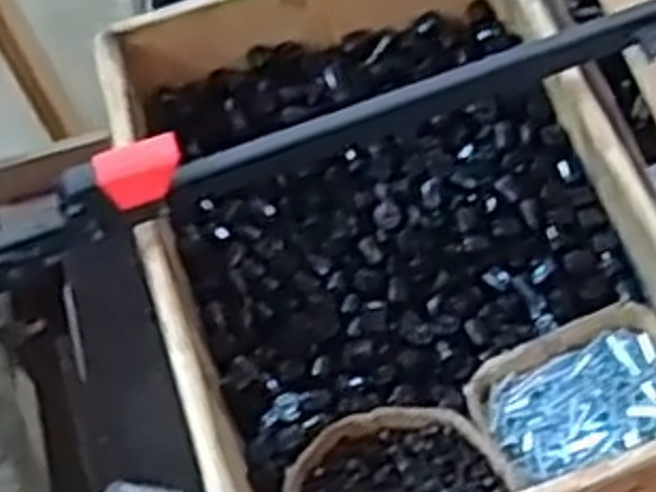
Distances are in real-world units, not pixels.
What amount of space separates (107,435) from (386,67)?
396 mm

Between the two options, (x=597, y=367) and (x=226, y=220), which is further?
(x=226, y=220)

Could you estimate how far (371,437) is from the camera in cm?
88.3

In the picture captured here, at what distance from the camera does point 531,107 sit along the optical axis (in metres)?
1.002

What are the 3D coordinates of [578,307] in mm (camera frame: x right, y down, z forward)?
(194, 48, 921)

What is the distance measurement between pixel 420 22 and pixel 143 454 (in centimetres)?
45.0

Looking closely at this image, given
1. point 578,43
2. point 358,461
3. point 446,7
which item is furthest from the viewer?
point 446,7

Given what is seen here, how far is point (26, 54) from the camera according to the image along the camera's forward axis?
166.2 cm

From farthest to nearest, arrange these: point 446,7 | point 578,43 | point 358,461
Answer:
point 446,7, point 578,43, point 358,461

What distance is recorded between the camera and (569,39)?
974 mm

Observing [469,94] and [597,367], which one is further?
[469,94]

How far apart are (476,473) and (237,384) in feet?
0.637

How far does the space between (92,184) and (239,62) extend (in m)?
0.261

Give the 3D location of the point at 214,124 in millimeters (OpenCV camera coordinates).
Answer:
(-93, -102, 1051)

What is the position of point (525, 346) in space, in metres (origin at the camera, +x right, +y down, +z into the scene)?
(0.148, 0.075, 0.897)

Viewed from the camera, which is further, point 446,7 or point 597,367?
point 446,7

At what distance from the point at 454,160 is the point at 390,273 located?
11.5 centimetres

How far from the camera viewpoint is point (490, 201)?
3.216 feet

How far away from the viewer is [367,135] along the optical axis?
40.14 inches

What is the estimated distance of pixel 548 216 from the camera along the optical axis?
957 millimetres

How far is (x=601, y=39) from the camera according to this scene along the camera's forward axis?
93.6 cm

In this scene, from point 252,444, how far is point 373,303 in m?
0.145

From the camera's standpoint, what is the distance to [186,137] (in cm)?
104.3
